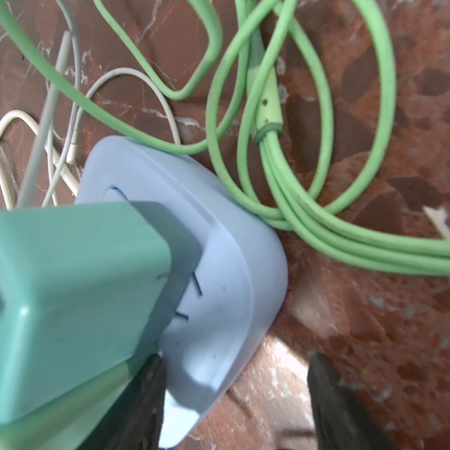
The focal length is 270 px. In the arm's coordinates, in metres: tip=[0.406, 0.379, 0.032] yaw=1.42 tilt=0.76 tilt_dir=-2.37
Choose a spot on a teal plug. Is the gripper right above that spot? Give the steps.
Teal plug: at (82, 272)
Going straight down, the gripper lands at: (231, 366)
Error right in the image ≈ -0.001 m
Error up in the image ≈ 0.040 m
Image right, in the arm's axes = (cos(yaw), sin(yaw)) = (cos(1.42), sin(1.42)) = (0.150, 0.989)
Image up, in the arm's axes = (-sin(yaw), cos(yaw)) = (-0.989, 0.150)
Move = error right × image right + error up × image up = -0.001 × (0.150, 0.989) + 0.040 × (-0.989, 0.150) = (-0.040, 0.005) m
Target = tip + move = (0.406, 0.379) + (-0.040, 0.005) = (0.366, 0.384) m
Length of the move = √((-0.040)² + 0.005²) = 0.040 m
Lined up (within 0.02 m)? 0.040 ≥ 0.02, so no
